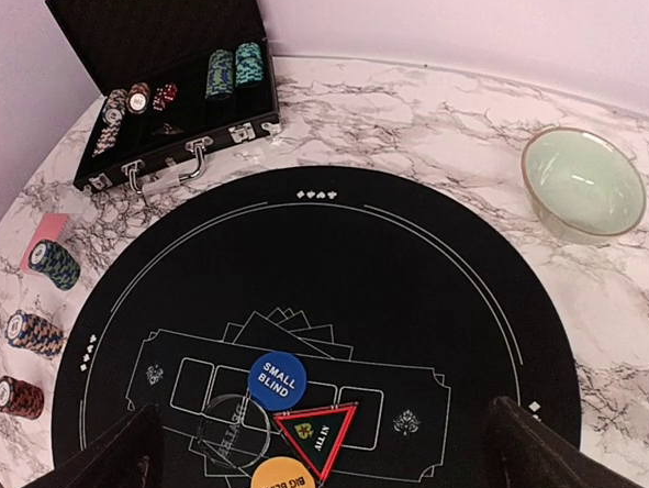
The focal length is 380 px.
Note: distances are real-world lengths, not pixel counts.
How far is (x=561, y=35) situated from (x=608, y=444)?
448 millimetres

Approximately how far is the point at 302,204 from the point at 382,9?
301mm

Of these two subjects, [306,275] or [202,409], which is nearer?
[202,409]

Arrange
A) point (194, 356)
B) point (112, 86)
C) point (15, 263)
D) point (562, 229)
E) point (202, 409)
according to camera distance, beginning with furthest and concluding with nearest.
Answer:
point (112, 86) → point (15, 263) → point (194, 356) → point (202, 409) → point (562, 229)

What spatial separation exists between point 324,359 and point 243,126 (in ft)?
0.91

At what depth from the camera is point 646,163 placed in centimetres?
32.7

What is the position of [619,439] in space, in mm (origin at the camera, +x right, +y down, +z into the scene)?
(229, 152, 205)

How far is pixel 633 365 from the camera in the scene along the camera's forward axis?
0.23 meters

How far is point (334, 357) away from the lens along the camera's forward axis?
290 millimetres

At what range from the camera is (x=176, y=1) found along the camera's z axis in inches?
17.49

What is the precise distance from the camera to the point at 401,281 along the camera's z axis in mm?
313

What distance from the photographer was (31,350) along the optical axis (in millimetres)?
313

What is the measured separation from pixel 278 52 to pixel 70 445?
609mm

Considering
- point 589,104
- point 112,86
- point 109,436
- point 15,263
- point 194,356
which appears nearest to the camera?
point 109,436

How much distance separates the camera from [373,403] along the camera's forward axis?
0.27 meters

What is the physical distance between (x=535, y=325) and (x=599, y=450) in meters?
0.12

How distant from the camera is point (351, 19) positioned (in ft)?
1.54

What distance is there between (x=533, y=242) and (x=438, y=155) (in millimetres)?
135

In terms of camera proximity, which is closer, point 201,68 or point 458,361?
point 458,361

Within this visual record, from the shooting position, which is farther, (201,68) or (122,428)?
(201,68)

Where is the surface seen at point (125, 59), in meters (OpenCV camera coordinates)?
(-0.321, -0.296, 0.506)

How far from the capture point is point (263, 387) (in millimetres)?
285

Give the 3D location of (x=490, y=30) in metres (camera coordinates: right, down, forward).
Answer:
(0.214, -0.273, 0.403)
